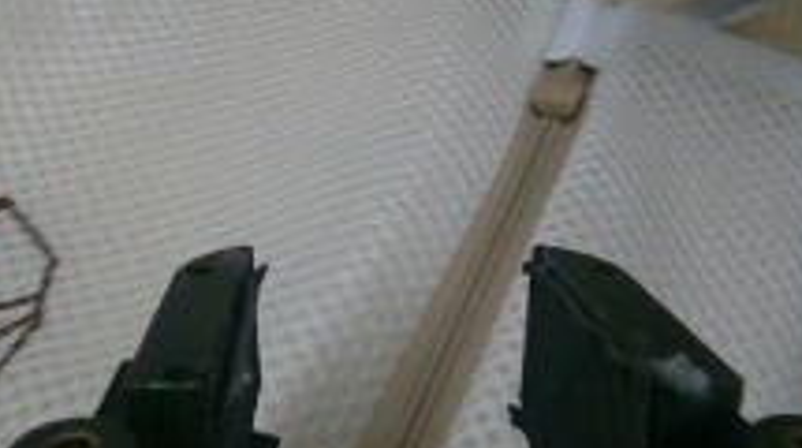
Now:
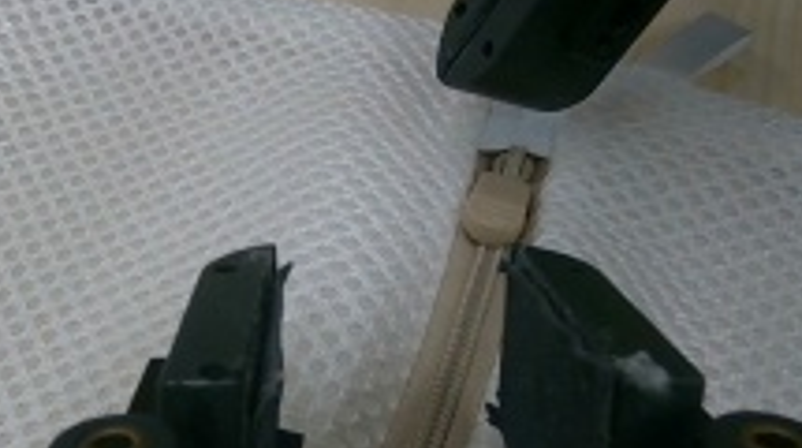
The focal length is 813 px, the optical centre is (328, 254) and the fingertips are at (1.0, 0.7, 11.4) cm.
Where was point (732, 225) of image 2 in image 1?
[734, 127]
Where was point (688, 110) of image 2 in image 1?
[708, 43]
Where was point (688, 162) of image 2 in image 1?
[705, 79]
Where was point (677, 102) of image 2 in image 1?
[700, 38]
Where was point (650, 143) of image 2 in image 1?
[677, 62]
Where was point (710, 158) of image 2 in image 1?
[722, 78]
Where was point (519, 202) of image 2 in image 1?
[575, 90]
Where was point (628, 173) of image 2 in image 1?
[658, 84]
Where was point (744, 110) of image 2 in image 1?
[753, 48]
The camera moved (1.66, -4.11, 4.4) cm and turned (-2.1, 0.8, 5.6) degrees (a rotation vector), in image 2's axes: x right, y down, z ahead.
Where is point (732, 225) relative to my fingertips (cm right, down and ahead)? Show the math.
Same point in image 1: (734, 127)
Lens distortion: small
Corrected for the turn = (734, 127) rotated by (2.1, -0.8, -5.6) degrees = (707, 59)
Shift in y = 59 - 225 = -166 px
Pixels from centre = 59 - 254 = -195 px
Depth = (focal length * move down - pixels from centre * move ahead) / shift = (813 * (-4.11) - (-195) * 4.4) / (-166) = (-3341.43 - (-858)) / (-166) = -2483.43 / (-166) = 15.0 cm
Right of the camera = (x - centre x) * depth / focal length = (732 - 328) * 15.0 / 813 = 7.5 cm
Down from the camera = (y - centre y) * depth / focal length = (225 - 254) * 15.0 / 813 = -0.5 cm
Offset = (right, down, depth) - fingertips = (7.5, -0.5, 15.0) - (1.0, 0.7, 11.4) = (6.5, -1.2, 3.6) cm
Between the fingers? no
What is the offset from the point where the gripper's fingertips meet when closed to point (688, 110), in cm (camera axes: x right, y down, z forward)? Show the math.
Same point in image 1: (708, 43)
Lens distortion: small
Corrected for the turn = (708, 43) rotated by (2.1, -0.8, -5.6) degrees = (674, -24)
Shift in y = -24 - 110 = -134 px
Pixels from centre = -24 - 254 = -278 px
Depth = (focal length * move down - pixels from centre * move ahead) / shift = (813 * (-4.11) - (-278) * 4.4) / (-134) = (-3341.43 - (-1223.2)) / (-134) = -2118.23 / (-134) = 15.8 cm
Right of the camera = (x - centre x) * depth / focal length = (688 - 328) * 15.8 / 813 = 7.0 cm
Down from the camera = (y - centre y) * depth / focal length = (110 - 254) * 15.8 / 813 = -2.8 cm
Offset = (right, down, depth) - fingertips = (7.0, -2.8, 15.8) - (1.0, 0.7, 11.4) = (6.0, -3.5, 4.4) cm
Between the fingers? no
